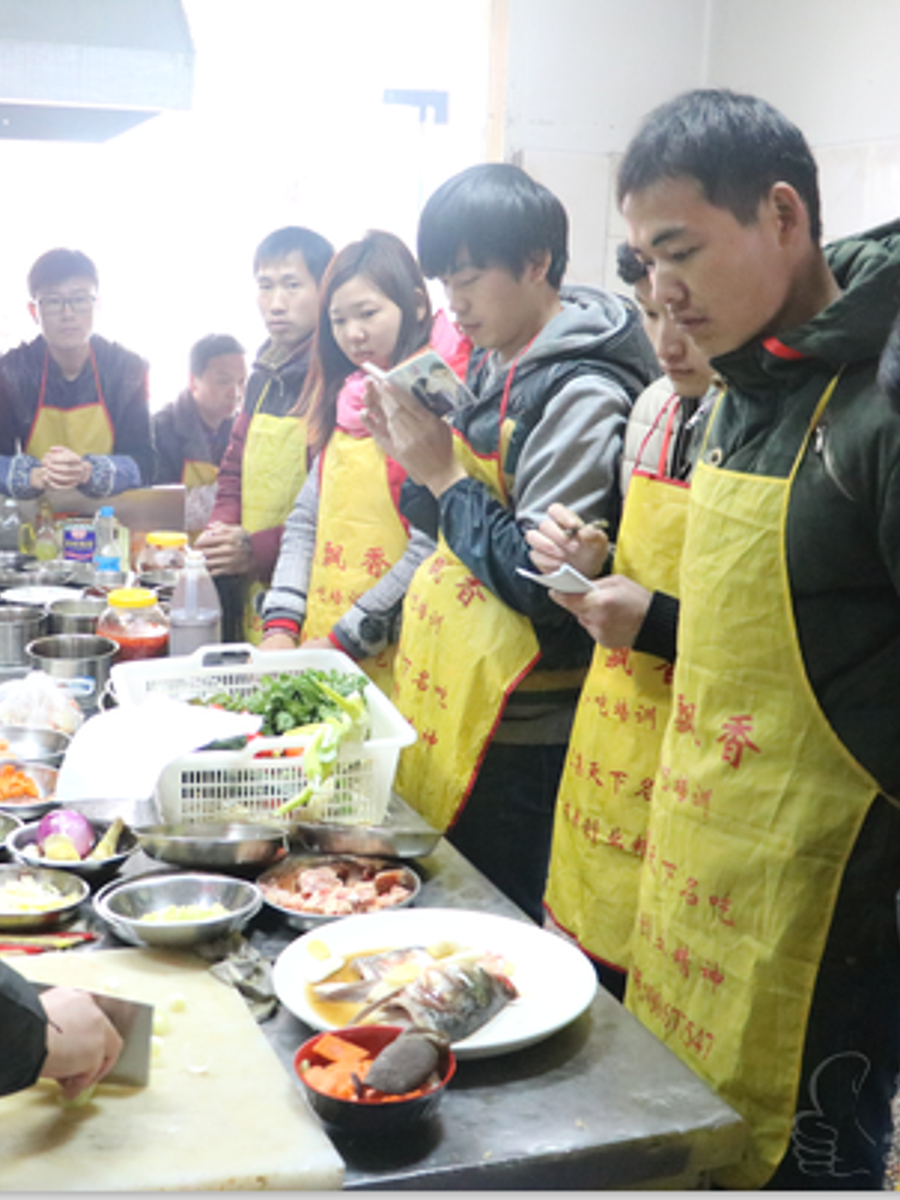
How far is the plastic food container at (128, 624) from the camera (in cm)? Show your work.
Endpoints: (132, 586), (132, 661)
Physical size ≈ 17.6 cm
Apparent size = 661 - 586 = 75 px
Focal length ≈ 1290 px
Depth = focal length * physical size / apparent size = 1290 * 17.6 / 75 = 302.7 cm
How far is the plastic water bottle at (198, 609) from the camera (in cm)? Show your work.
Endpoints: (190, 548), (187, 654)
Physical size ≈ 26.9 cm
Apparent size = sqrt((190 - 187)^2 + (654 - 548)^2) = 106 px
Depth = focal length * physical size / apparent size = 1290 * 26.9 / 106 = 327.4 cm
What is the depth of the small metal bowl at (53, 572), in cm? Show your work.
Endpoints: (22, 569), (93, 574)
Physical size ≈ 20.8 cm
Apparent size = sqrt((93 - 22)^2 + (574 - 569)^2) = 71 px
Depth = focal length * physical size / apparent size = 1290 * 20.8 / 71 = 377.9 cm
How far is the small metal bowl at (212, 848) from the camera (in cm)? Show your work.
Endpoints: (139, 845), (284, 845)
Physical size ≈ 20.8 cm
Apparent size = 284 - 139 = 145 px
Depth = focal length * physical size / apparent size = 1290 * 20.8 / 145 = 185.0 cm
